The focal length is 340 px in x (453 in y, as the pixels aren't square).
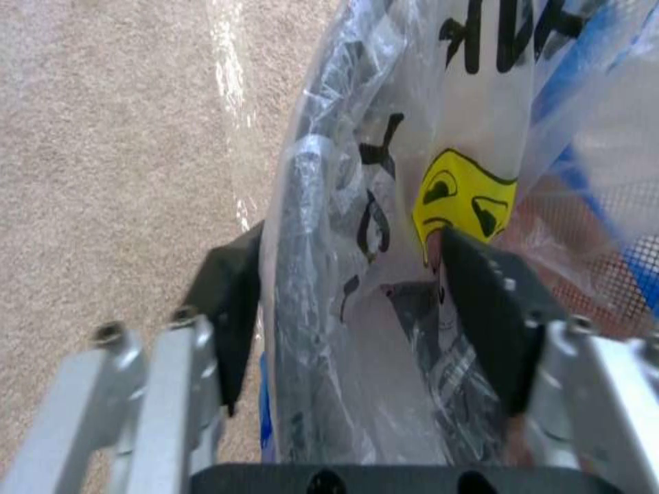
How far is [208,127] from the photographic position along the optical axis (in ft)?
1.219

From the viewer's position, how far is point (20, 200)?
0.325m

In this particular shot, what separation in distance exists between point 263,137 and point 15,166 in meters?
0.248

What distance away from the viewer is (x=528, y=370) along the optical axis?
0.091 meters

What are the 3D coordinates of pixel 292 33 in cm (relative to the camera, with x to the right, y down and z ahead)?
(-4.6, -20.4, 42.5)

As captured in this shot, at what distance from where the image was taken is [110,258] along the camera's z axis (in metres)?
0.322

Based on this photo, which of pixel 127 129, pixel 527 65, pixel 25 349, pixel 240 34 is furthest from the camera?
pixel 240 34

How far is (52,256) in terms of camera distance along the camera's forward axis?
0.315 m

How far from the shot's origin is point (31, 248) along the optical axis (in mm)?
315

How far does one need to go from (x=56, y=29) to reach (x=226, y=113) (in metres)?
0.207

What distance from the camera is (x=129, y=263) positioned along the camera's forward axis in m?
0.323

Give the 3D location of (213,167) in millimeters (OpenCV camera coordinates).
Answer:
(-124, -64, 360)

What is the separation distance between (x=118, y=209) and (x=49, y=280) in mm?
76

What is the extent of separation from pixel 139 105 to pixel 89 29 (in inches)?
3.94

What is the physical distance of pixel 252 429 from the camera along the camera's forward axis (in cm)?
31.4

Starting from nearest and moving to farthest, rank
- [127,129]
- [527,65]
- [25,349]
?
[527,65] < [25,349] < [127,129]

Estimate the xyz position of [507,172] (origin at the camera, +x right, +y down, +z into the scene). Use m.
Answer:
(0.093, -0.029, 0.172)

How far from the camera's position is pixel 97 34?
0.383 metres

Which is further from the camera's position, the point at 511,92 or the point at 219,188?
the point at 219,188

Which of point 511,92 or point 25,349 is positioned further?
point 25,349

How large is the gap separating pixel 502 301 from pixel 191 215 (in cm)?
31.3

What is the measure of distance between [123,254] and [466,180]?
12.26 inches

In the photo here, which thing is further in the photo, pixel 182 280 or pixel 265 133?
pixel 265 133
